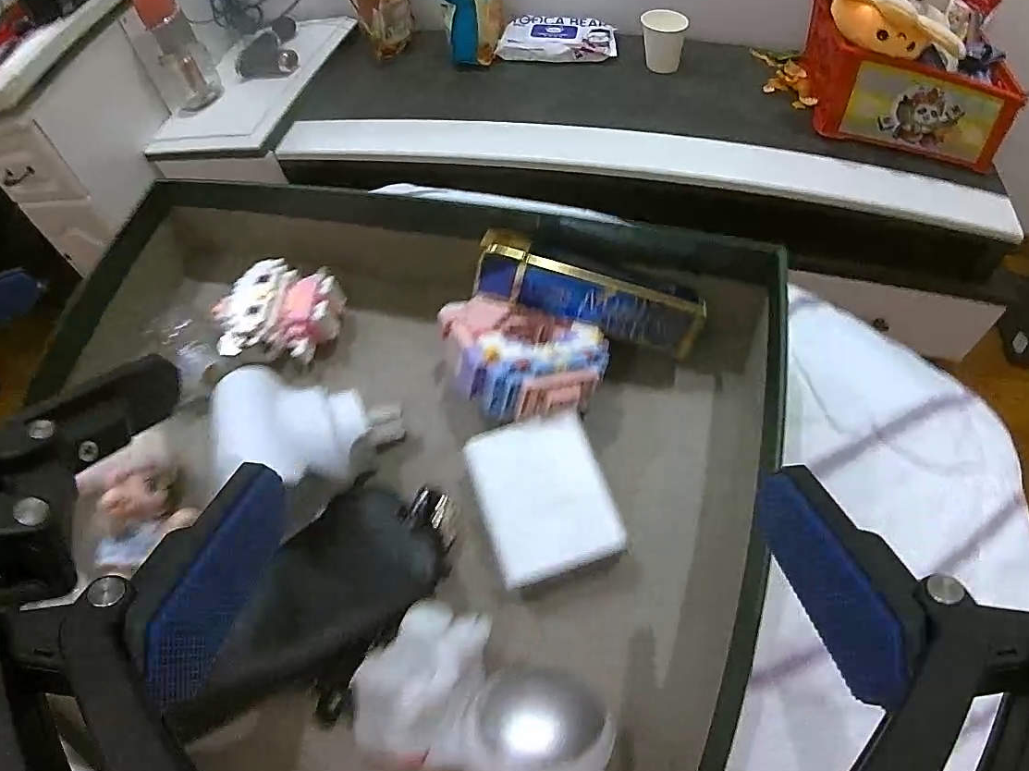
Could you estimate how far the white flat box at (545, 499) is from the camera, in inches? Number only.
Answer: 6.7
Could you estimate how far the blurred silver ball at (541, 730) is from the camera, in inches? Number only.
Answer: 4.4
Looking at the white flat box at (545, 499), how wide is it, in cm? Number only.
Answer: 4.0
